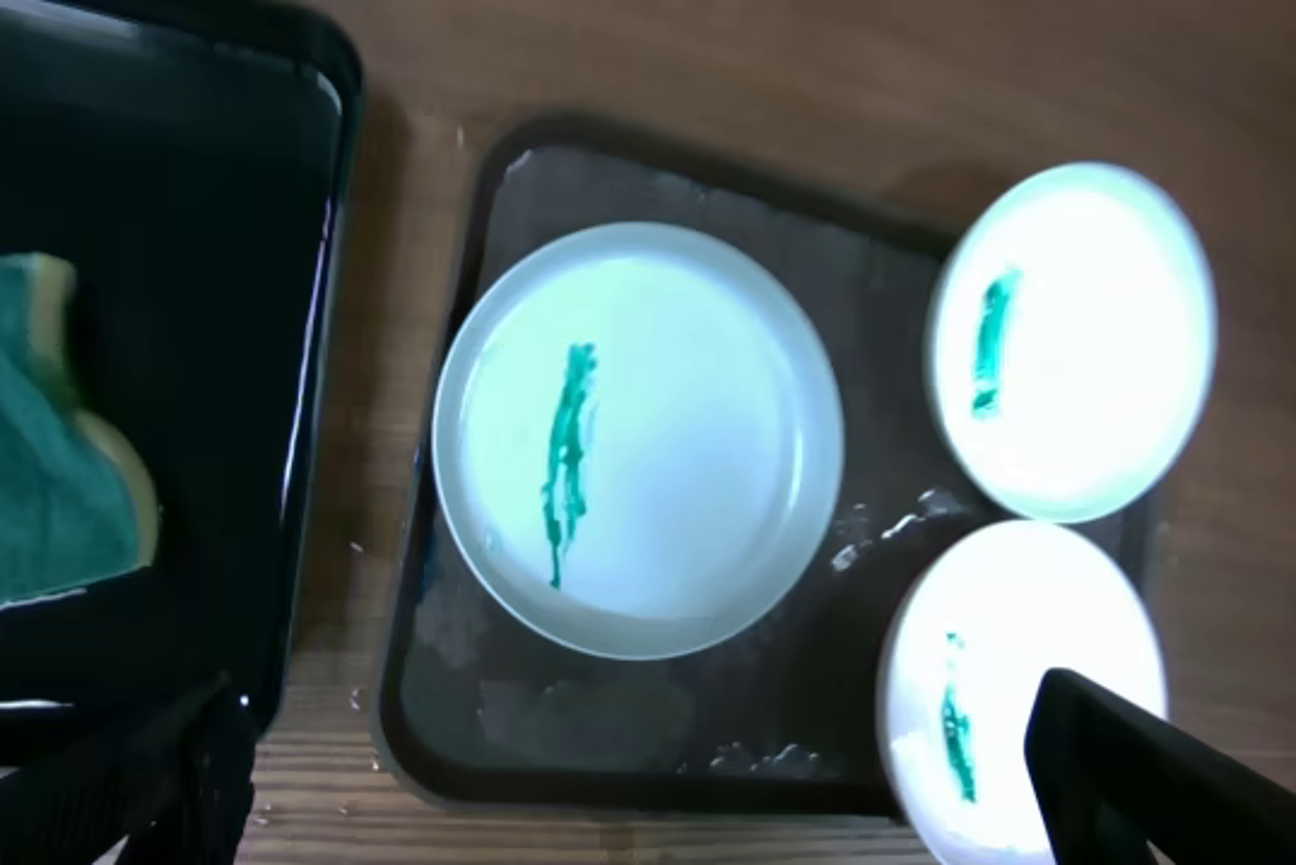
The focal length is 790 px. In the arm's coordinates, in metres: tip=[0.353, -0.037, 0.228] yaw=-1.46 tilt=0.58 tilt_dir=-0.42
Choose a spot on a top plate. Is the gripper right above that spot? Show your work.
Top plate: at (641, 405)
Going straight down, the gripper lands at: (456, 541)
Gap right in the picture ≈ 0.083 m
Gap up in the picture ≈ 0.057 m
Picture right, in the arm's axes = (cos(yaw), sin(yaw)) = (cos(-1.46), sin(-1.46)) = (0.111, -0.994)
Picture up, in the arm's axes = (-sin(yaw), cos(yaw)) = (0.994, 0.111)
Move = gap right × picture right + gap up × picture up = 0.083 × (0.111, -0.994) + 0.057 × (0.994, 0.111) = (0.066, -0.076) m
Goal = tip + move = (0.353, -0.037) + (0.066, -0.076) = (0.419, -0.113) m
Distance to move = √(0.066² + (-0.076)²) = 0.101 m
Lined up (within 0.02 m)? 0.101 ≥ 0.02, so no
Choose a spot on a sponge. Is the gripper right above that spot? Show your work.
Sponge: at (30, 480)
Going straight down, the gripper lands at: (456, 541)
Gap right in the picture ≈ -0.139 m
Gap up in the picture ≈ 0.025 m
Picture right, in the arm's axes = (cos(yaw), sin(yaw)) = (cos(-1.46), sin(-1.46)) = (0.111, -0.994)
Picture up, in the arm's axes = (-sin(yaw), cos(yaw)) = (0.994, 0.111)
Move = gap right × picture right + gap up × picture up = -0.139 × (0.111, -0.994) + 0.025 × (0.994, 0.111) = (0.009, 0.141) m
Goal = tip + move = (0.353, -0.037) + (0.009, 0.141) = (0.362, 0.104) m
Distance to move = √(0.009² + 0.141²) = 0.141 m
Lined up (within 0.02 m)? 0.141 ≥ 0.02, so no
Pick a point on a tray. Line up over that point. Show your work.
Tray: at (523, 724)
Going straight down, the gripper lands at: (456, 541)
Gap right in the picture ≈ 0.031 m
Gap up in the picture ≈ -0.081 m
Picture right, in the arm's axes = (cos(yaw), sin(yaw)) = (cos(-1.46), sin(-1.46)) = (0.111, -0.994)
Picture up, in the arm's axes = (-sin(yaw), cos(yaw)) = (0.994, 0.111)
Move = gap right × picture right + gap up × picture up = 0.031 × (0.111, -0.994) + (-0.081) × (0.994, 0.111) = (-0.077, -0.040) m
Goal = tip + move = (0.353, -0.037) + (-0.077, -0.040) = (0.276, -0.077) m
Distance to move = √((-0.077)² + (-0.040)²) = 0.087 m
Lined up before the move (within 0.02 m)? 0.087 ≥ 0.02, so no
